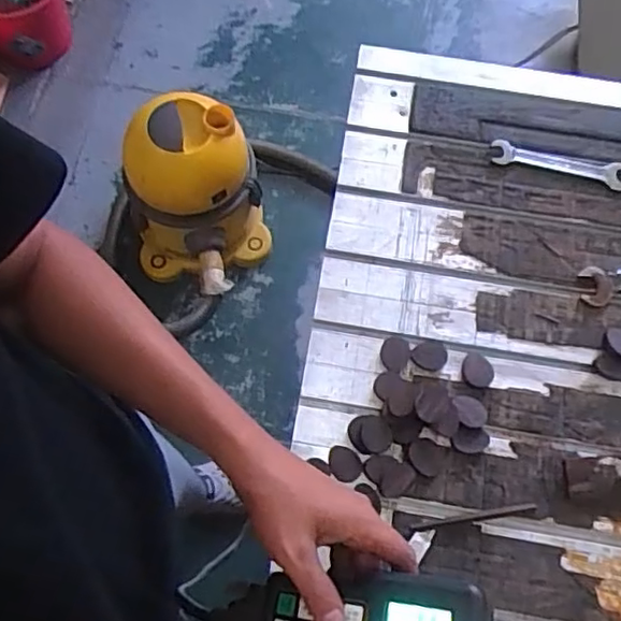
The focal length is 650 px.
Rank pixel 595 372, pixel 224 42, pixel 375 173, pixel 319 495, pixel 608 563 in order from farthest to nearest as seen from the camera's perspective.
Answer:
pixel 224 42, pixel 375 173, pixel 595 372, pixel 608 563, pixel 319 495

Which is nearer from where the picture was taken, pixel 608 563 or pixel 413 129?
pixel 608 563

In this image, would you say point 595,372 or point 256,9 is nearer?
point 595,372

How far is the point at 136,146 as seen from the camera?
1400mm

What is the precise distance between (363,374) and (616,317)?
332 millimetres

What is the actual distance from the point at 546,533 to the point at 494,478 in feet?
0.265

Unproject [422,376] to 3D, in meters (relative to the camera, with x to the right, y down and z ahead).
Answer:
(0.138, 0.081, 0.802)

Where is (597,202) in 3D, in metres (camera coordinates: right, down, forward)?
(0.395, -0.148, 0.901)

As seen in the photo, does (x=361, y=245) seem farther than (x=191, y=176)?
No

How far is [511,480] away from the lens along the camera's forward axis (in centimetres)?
75.7

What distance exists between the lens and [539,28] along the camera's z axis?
6.639ft

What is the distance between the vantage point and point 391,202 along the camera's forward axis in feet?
2.927

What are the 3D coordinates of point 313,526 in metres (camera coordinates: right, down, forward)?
(0.002, 0.136, 0.409)

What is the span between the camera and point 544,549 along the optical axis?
0.734 meters

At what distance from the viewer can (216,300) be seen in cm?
164.4

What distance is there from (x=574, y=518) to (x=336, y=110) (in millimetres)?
1409

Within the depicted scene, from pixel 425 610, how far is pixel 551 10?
2.078 metres

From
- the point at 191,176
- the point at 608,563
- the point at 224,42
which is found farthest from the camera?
the point at 224,42

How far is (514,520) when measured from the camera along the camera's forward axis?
29.28 inches

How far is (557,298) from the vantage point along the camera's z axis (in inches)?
33.11

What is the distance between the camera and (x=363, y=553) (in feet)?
1.440

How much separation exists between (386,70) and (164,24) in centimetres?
123.6

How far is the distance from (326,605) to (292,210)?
1.432 meters
